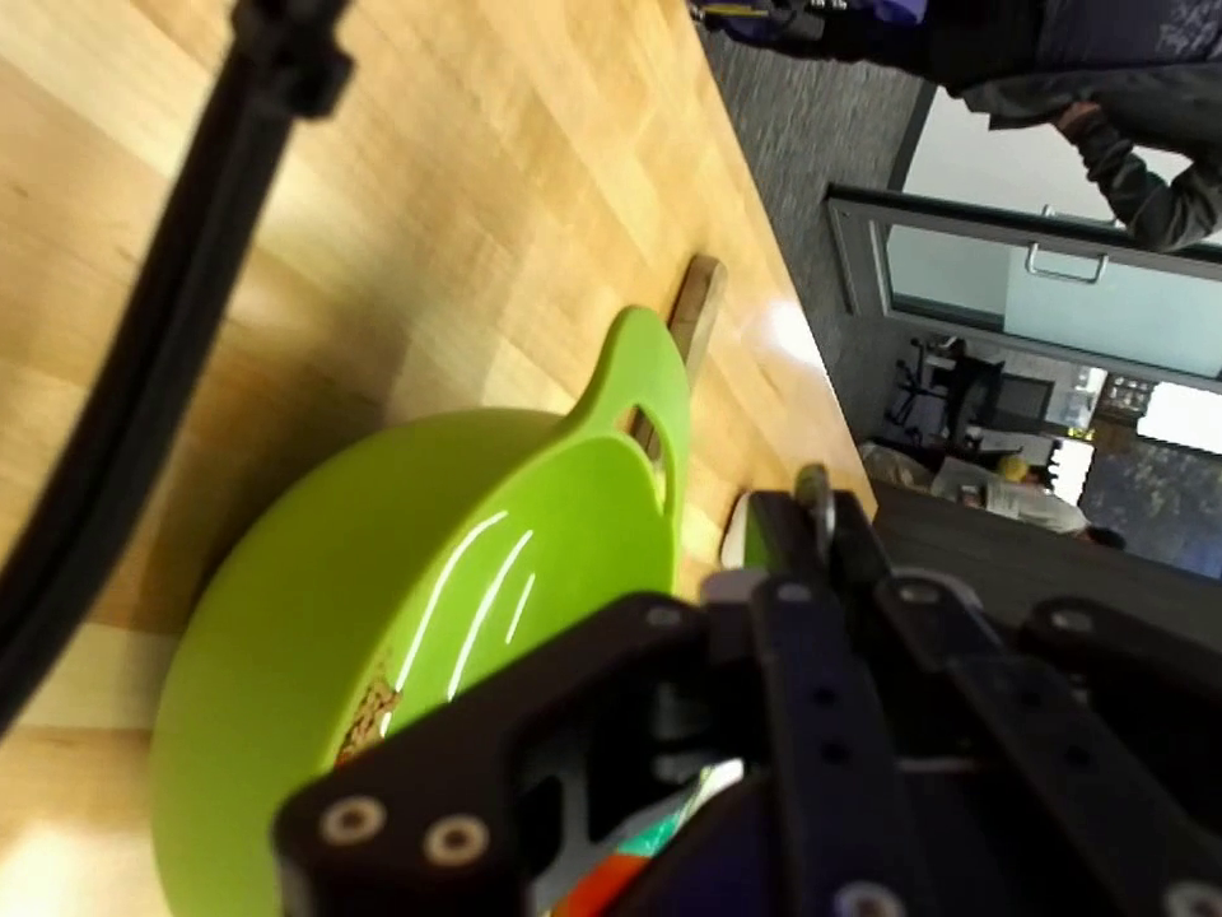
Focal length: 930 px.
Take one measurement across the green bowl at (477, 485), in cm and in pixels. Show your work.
Actual span ≈ 19.2 cm
Opposite edges: (153, 808), (684, 373)
Span in the image = √((684 − 153)² + (808 − 373)²) = 686 px
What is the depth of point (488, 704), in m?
0.102
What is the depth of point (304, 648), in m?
0.199
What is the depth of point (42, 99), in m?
0.190
